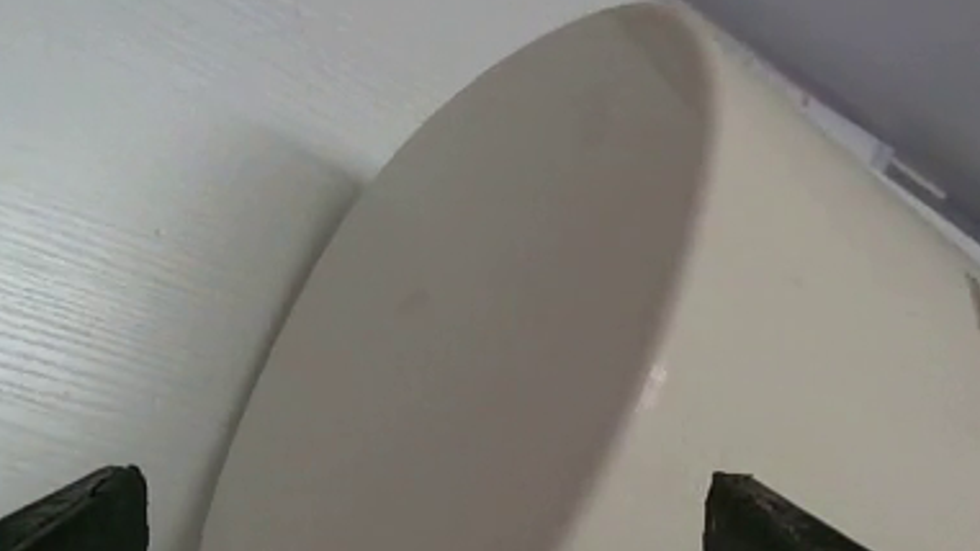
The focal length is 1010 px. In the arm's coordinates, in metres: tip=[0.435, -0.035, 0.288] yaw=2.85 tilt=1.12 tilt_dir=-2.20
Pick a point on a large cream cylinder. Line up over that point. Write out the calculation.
Large cream cylinder: at (616, 287)
Going straight down, the gripper lands at: (35, 503)
Error right in the picture ≈ 0.071 m
Error up in the picture ≈ 0.046 m
Picture right, in the arm's axes = (cos(yaw), sin(yaw)) = (cos(2.85), sin(2.85)) = (-0.958, 0.287)
Picture up, in the arm's axes = (-sin(yaw), cos(yaw)) = (-0.287, -0.958)
Move = error right * picture right + error up * picture up = 0.071 * (-0.958, 0.287) + 0.046 * (-0.287, -0.958) = (-0.081, -0.024) m
Target = tip + move = (0.435, -0.035) + (-0.081, -0.024) = (0.354, -0.059) m
Distance to move = sqrt((-0.081)^2 + (-0.024)^2) = 0.084 m
Lined up already (within 0.02 m)? 0.084 >= 0.02, so no
